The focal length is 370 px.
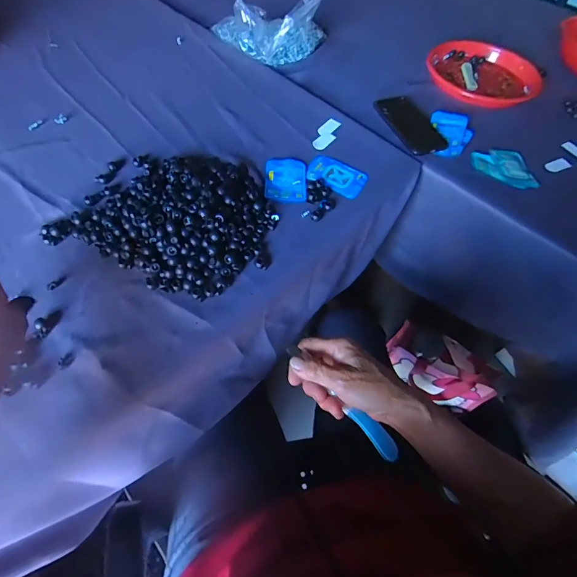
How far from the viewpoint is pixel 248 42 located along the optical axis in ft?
2.436

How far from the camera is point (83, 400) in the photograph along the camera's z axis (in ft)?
1.325

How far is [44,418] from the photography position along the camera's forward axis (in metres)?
0.388

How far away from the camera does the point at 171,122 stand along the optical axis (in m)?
0.640

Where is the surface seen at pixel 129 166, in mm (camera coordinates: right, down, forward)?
(-253, -195, 572)

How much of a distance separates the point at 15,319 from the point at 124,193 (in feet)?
0.769

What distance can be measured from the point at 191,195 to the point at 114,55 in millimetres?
486

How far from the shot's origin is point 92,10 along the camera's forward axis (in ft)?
2.672

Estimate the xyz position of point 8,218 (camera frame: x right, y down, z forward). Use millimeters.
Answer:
(-392, -99, 503)

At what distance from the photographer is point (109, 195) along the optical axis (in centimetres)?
53.6

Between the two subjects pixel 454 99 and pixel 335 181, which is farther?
pixel 454 99

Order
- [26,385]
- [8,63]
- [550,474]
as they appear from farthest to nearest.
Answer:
[550,474]
[8,63]
[26,385]

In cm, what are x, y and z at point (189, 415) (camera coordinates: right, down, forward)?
(-12.8, 16.3, 48.2)

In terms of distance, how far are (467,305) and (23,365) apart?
0.766 m

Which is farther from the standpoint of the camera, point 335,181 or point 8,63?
point 8,63

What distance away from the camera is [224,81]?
700mm

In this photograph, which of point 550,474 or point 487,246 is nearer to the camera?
point 487,246

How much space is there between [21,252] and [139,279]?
16.7cm

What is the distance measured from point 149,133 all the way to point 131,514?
1.844 ft

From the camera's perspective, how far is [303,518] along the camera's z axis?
38.0cm

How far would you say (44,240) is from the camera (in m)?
0.487

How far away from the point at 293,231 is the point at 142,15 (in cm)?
70.7

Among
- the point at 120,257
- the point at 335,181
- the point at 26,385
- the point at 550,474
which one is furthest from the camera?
the point at 550,474
